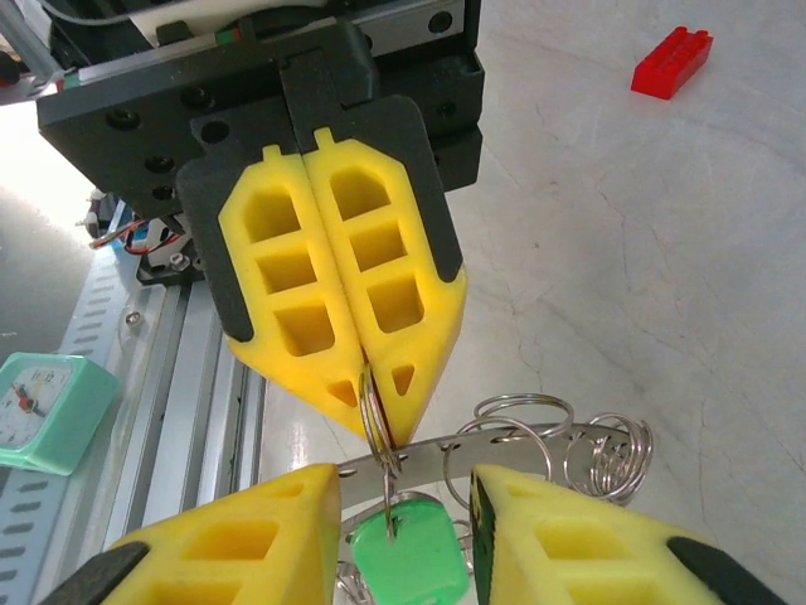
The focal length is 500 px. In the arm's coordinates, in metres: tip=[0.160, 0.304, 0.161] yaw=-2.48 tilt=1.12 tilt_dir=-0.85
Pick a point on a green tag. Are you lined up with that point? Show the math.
Green tag: pixel (412, 570)
Spot straight below the gripper: (413, 511)
Offset right in the image ≈ -0.002 m
Offset up in the image ≈ -0.010 m
Image right, in the arm's axes = (cos(yaw), sin(yaw)) = (cos(-2.48), sin(-2.48)) = (-0.789, -0.614)
Image up, in the arm's axes = (-sin(yaw), cos(yaw)) = (0.614, -0.789)
Move = offset right × image right + offset up × image up = -0.002 × (-0.789, -0.614) + (-0.010) × (0.614, -0.789) = (-0.005, 0.009) m
New position = tip + move = (0.160, 0.304) + (-0.005, 0.009) = (0.155, 0.313) m
Length of the move = √((-0.005)² + 0.009²) = 0.010 m
Lined up (within 0.02 m)? 0.010 < 0.02, so yes
